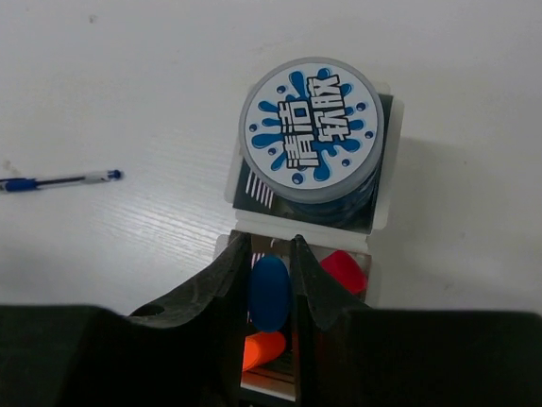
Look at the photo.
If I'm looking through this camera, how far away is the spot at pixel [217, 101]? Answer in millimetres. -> Its depth is about 328 mm.
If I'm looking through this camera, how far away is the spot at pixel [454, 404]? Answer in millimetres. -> Its depth is about 28 mm.
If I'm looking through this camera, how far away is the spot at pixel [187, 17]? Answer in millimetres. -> Its depth is about 348 mm.
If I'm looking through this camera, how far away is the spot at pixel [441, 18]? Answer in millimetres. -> Its depth is about 296 mm.
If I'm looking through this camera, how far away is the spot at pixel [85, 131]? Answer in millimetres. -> Its depth is about 353 mm.
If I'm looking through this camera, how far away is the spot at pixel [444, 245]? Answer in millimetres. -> Its depth is about 270 mm.
